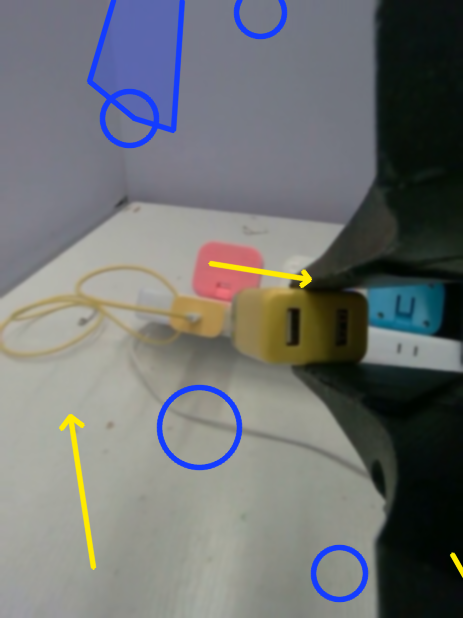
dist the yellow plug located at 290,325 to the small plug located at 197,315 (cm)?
Around 18.1 centimetres
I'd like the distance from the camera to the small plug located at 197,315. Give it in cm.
Around 29.6 centimetres
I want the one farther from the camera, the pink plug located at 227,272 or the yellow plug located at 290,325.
The pink plug
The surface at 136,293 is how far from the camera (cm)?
Around 46.4 centimetres
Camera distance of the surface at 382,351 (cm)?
Around 31.0 centimetres
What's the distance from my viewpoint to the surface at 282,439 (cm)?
Around 29.4 centimetres
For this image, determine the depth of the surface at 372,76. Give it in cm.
Around 63.5 centimetres
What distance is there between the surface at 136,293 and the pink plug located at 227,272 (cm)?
Around 15.8 centimetres
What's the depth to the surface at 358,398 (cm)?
Around 8.5 centimetres
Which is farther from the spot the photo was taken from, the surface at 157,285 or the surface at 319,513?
The surface at 157,285
